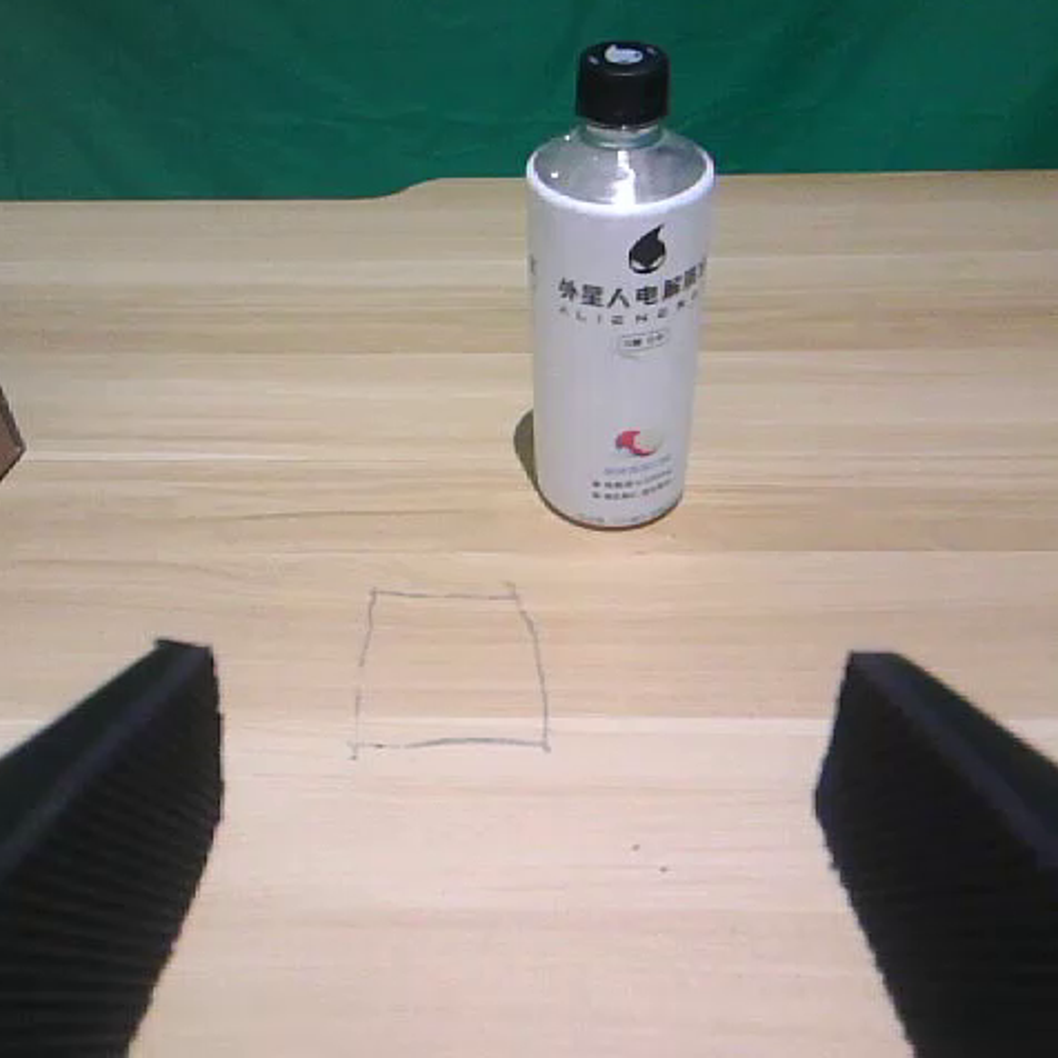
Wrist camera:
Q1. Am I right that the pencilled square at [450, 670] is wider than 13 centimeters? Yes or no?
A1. no

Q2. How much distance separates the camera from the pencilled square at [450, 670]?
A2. 408 millimeters

